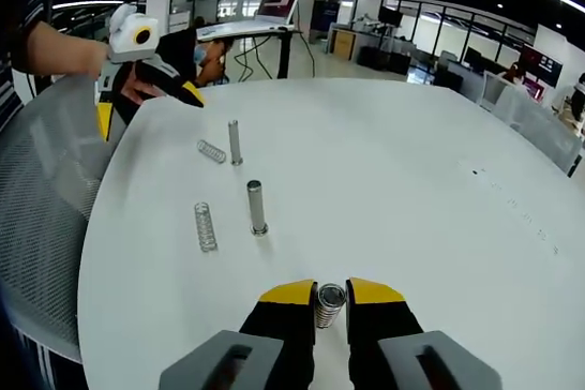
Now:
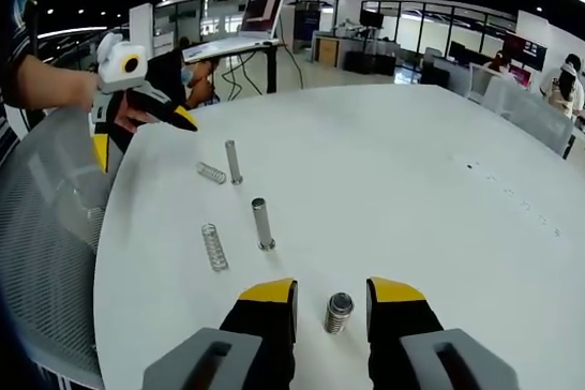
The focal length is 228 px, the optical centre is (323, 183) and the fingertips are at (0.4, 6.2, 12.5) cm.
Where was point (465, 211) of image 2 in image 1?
[466, 218]
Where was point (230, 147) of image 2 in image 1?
[233, 127]
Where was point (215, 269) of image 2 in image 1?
[203, 249]
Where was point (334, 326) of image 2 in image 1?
[322, 320]
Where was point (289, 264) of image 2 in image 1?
[281, 251]
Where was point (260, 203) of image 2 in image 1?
[256, 185]
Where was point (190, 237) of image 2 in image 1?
[182, 215]
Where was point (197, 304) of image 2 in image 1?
[183, 284]
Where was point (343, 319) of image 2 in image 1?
[332, 314]
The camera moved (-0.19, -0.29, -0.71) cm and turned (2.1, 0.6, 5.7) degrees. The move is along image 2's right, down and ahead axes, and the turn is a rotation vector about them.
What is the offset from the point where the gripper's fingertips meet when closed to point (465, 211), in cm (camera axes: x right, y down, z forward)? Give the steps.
Same point in image 1: (466, 218)
Lens distortion: too large to triangulate
Estimated depth ≈ 26.4 cm
Right of the camera ≈ 19.3 cm
Down from the camera ≈ 3.9 cm
From the fingertips = (right, down, depth) − fingertips = (19.3, 3.9, 26.4) − (0.4, 6.2, 12.5) = (18.9, -2.3, 13.9) cm
Between the fingers? no
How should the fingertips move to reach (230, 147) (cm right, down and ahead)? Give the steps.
Same point in image 1: (233, 127)
Lens distortion: small
Corrected for the turn = (233, 127) rotated by (-2.1, -0.6, -5.7) degrees = (226, 145)
Disparity in x = 226 − 230 = -4 px, too small to triangulate
Estimated depth ≈ 25.1 cm
Right of the camera ≈ -10.9 cm
Down from the camera ≈ -4.2 cm
From the fingertips = (right, down, depth) − fingertips = (-10.9, -4.2, 25.1) − (0.4, 6.2, 12.5) = (-11.3, -10.4, 12.6) cm
Between the fingers? no
